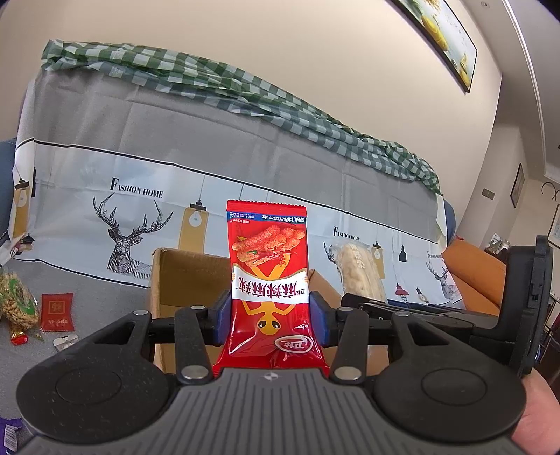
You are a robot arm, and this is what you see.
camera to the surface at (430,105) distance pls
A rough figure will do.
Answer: Around 106 cm.
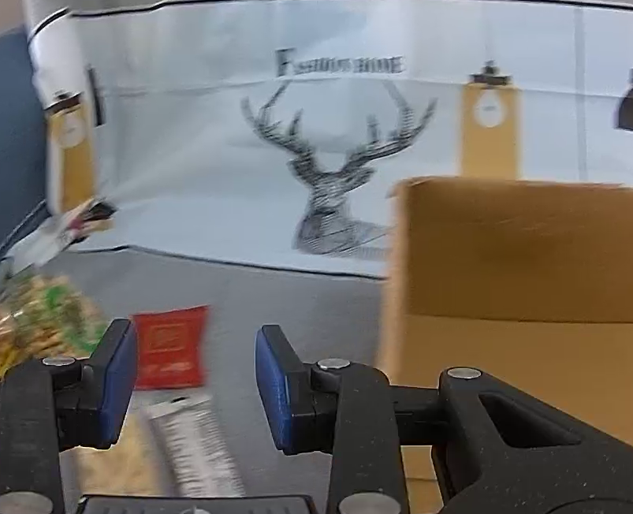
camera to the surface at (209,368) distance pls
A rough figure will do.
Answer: Around 39 cm.
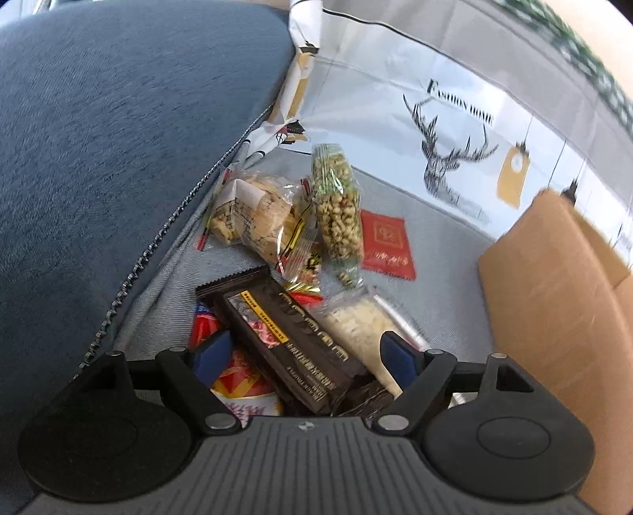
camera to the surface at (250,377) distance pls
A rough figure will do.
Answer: Around 15 cm.
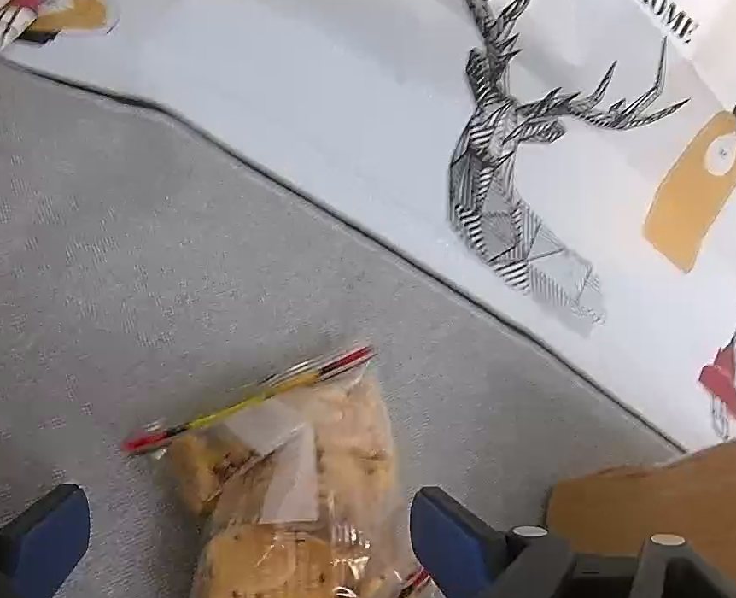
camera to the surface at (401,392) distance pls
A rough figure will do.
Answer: Around 24 cm.
